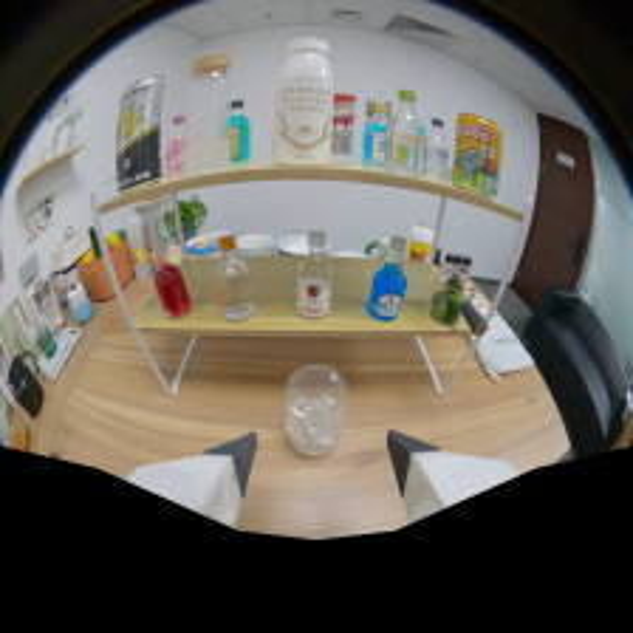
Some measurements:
How far does the red-and-white label at [315, 284] lie from the point of view of this shot? Reply in plain English.
=> It's 257 mm away.
how far apart the spot at pixel [337, 250] and the spot at pixel [122, 216]
Reply in plain English.
=> I'd say 1716 mm.
Does the wooden tabletop at [142, 411] sit beyond the 100 mm mark from the camera? (Y/N)
=> Y
570 mm: is the two-tier shelf at [303, 320] farther than that from the camera? (Y/N)
=> N
